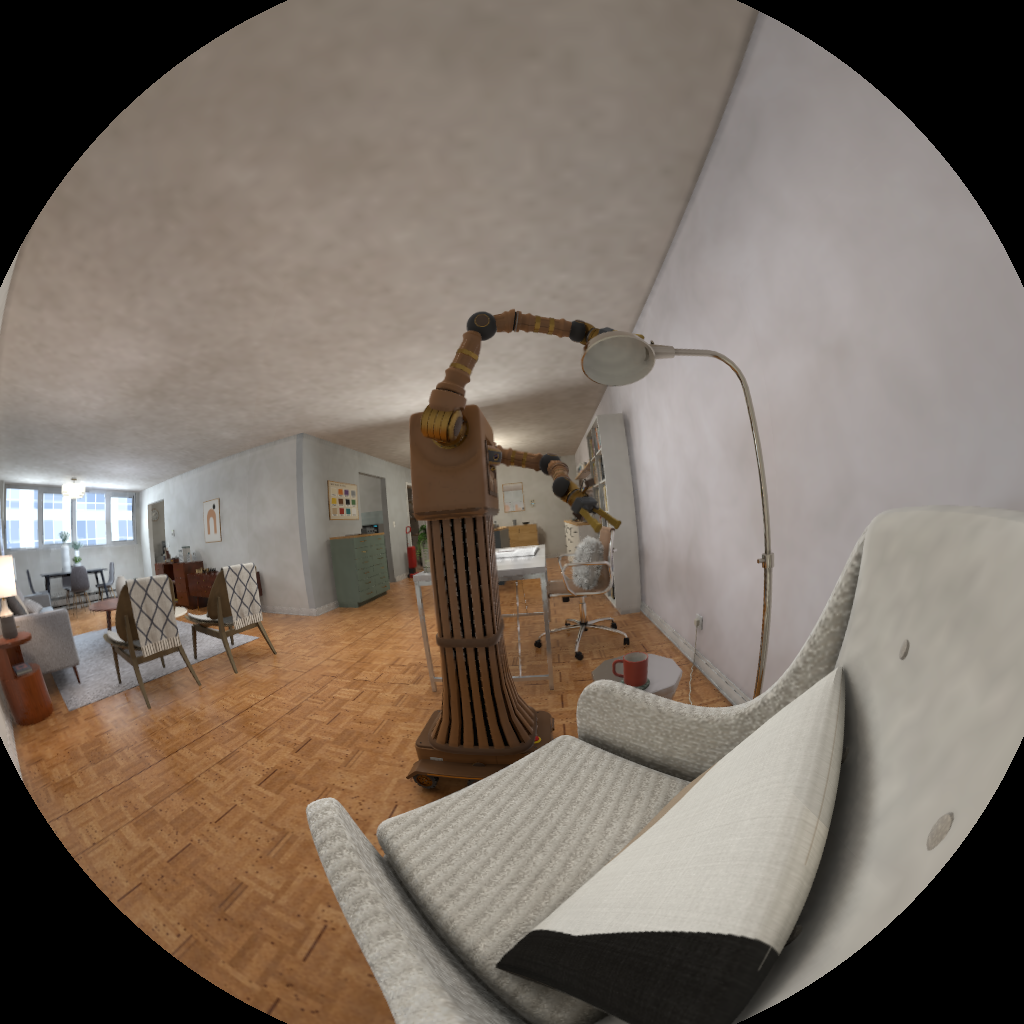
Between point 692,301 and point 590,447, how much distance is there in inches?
104.53

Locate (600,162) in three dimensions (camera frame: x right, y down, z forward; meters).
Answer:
(0.363, -1.435, 0.810)

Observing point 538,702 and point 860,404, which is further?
point 538,702

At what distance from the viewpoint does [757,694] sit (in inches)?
26.40

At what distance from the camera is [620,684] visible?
0.69m

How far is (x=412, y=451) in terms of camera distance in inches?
40.29

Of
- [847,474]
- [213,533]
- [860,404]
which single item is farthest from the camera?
[213,533]

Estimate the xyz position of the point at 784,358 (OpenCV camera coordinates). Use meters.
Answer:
(0.924, -0.520, 0.794)

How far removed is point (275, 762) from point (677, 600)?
2596 mm

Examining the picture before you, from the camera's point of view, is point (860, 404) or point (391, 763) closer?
point (860, 404)

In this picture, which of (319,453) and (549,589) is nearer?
(549,589)

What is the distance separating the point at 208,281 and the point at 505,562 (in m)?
2.51

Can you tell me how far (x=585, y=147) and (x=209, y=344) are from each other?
2.54 meters

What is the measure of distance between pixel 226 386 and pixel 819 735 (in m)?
3.70

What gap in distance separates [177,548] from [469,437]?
23.241ft

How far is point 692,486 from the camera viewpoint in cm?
177.4

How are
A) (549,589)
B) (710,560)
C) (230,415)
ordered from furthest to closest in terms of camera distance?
(230,415)
(549,589)
(710,560)

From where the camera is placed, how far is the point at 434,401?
88.5cm

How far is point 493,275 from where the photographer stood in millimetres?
1620

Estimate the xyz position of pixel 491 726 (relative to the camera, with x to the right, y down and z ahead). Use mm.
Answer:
(-72, 750, 1013)

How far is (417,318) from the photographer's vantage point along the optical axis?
1.97m

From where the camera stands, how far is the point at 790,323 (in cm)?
70.5

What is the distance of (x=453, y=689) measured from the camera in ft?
3.41
